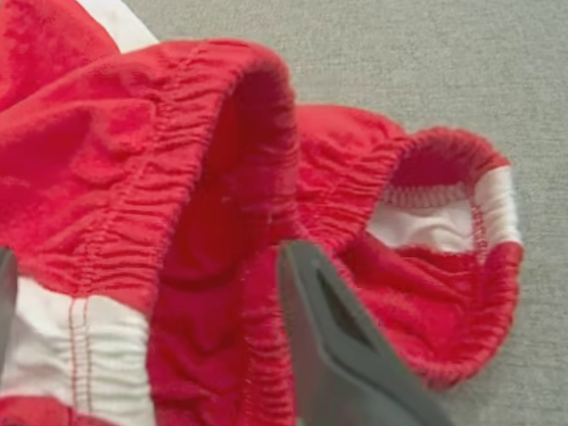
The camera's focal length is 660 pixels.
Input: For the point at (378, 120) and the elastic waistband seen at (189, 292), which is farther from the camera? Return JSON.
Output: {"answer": "point at (378, 120)"}
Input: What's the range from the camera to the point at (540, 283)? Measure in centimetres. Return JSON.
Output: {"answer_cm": 19.4}
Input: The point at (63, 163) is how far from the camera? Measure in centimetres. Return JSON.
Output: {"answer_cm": 14.9}
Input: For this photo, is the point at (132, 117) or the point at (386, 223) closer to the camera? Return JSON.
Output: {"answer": "point at (132, 117)"}
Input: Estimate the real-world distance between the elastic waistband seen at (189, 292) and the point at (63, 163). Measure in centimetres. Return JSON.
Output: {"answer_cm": 4.6}
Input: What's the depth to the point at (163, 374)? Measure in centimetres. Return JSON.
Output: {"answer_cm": 15.9}
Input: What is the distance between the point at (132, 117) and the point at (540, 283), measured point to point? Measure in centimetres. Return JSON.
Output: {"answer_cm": 11.9}
